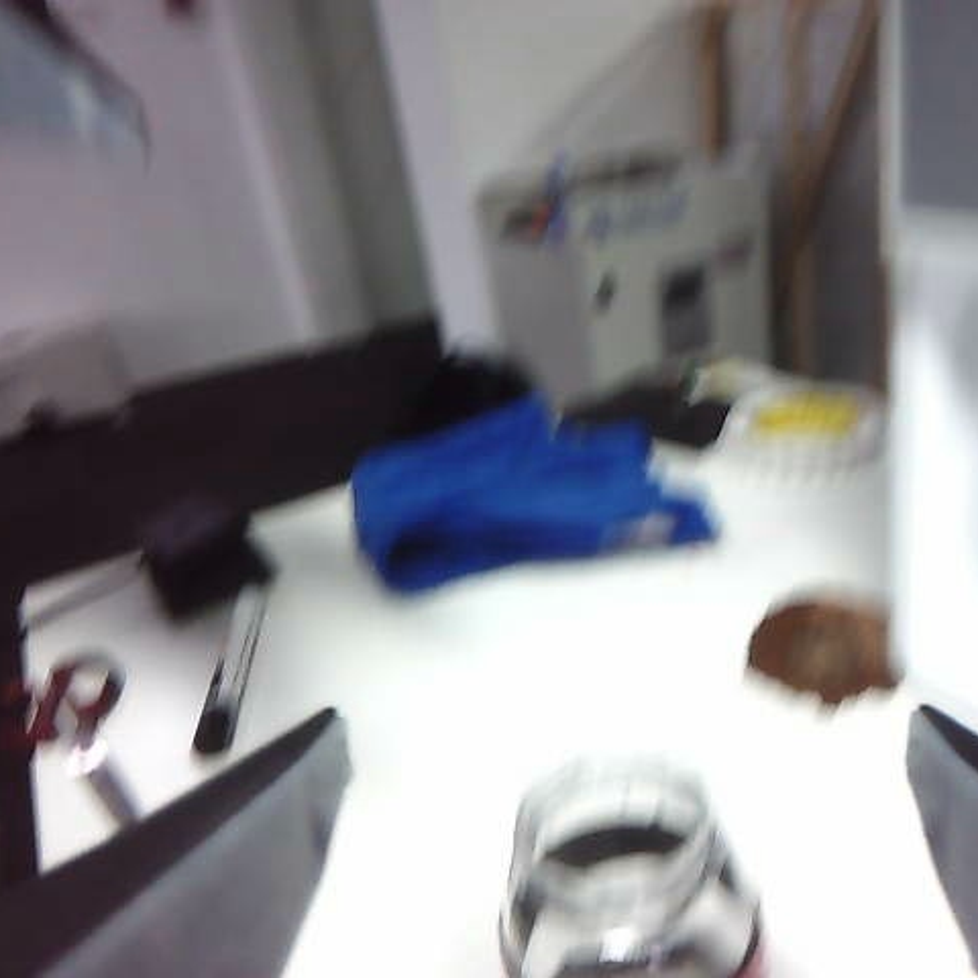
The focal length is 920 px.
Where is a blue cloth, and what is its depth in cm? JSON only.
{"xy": [516, 496], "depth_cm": 56.6}
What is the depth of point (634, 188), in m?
1.729
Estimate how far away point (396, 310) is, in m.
3.622
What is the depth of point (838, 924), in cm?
30.6
